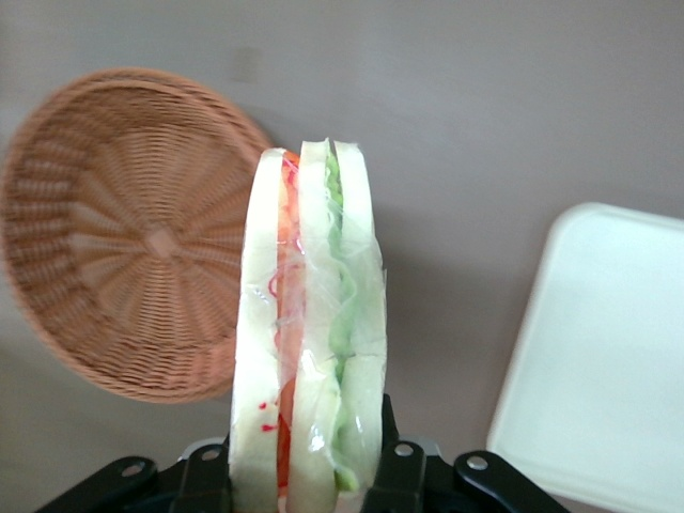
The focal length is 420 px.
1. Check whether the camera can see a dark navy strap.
No.
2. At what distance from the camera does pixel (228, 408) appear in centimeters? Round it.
44
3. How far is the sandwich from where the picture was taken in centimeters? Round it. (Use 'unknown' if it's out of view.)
13
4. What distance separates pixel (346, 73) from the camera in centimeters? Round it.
36
